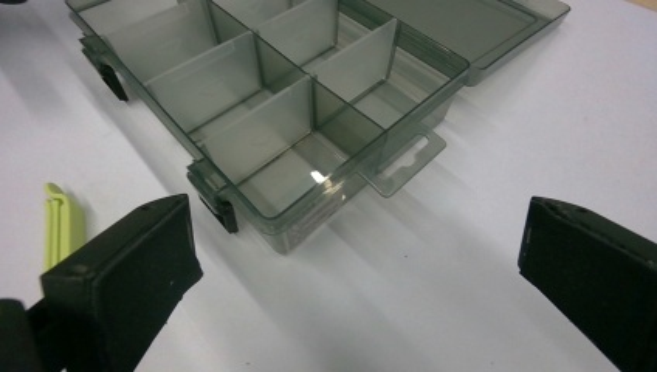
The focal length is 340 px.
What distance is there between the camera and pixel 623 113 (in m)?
0.21

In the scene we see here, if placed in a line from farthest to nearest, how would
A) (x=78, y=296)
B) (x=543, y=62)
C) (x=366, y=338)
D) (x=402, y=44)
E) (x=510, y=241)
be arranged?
(x=543, y=62), (x=402, y=44), (x=510, y=241), (x=366, y=338), (x=78, y=296)

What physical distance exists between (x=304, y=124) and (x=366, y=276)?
0.09 meters

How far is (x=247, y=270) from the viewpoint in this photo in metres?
0.16

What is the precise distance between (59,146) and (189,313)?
0.13m

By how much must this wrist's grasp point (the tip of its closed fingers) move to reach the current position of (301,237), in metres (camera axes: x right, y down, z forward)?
(-0.021, 0.018, 0.044)

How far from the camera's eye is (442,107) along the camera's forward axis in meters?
0.18

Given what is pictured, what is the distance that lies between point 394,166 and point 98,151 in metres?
0.17

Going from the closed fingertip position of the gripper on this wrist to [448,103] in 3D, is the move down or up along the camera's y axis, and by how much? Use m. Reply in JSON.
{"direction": "up", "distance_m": 0.052}

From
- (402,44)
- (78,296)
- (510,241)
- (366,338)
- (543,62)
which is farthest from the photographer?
(543,62)

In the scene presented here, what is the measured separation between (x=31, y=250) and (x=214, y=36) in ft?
0.52

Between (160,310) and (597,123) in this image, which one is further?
(597,123)

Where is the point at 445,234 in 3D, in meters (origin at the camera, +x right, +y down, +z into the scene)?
(0.058, 0.024, 0.165)

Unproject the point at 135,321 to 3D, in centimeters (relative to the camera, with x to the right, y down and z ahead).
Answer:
(-3.7, 2.6, 6.4)

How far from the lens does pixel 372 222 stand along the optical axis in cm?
16.9

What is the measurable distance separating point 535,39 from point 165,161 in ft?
0.86

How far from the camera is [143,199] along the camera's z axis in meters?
0.17

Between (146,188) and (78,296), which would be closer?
(78,296)

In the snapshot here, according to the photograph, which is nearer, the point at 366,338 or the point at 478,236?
the point at 366,338

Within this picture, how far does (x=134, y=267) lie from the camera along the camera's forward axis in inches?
2.47

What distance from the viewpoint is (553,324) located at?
14.4 centimetres

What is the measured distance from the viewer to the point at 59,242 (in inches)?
5.92

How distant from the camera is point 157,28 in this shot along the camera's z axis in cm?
19.4

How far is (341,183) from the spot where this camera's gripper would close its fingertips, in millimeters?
28

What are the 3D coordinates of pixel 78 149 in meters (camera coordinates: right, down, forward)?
(-0.143, -0.021, 0.192)

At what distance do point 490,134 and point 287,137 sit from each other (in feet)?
0.39

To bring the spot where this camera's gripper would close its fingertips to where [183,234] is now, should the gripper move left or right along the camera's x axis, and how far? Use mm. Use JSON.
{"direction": "left", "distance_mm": 44}
